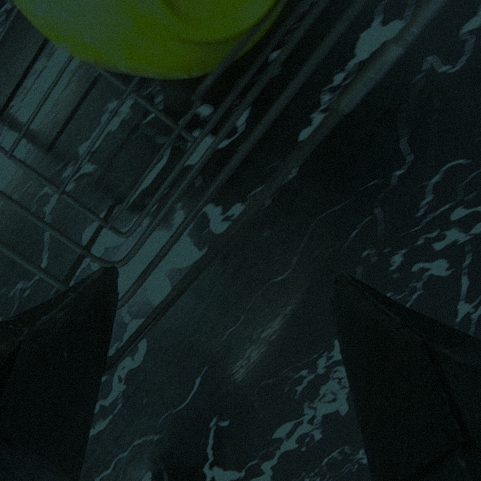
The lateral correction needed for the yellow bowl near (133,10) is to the left.
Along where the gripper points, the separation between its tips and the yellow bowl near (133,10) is 46 mm.
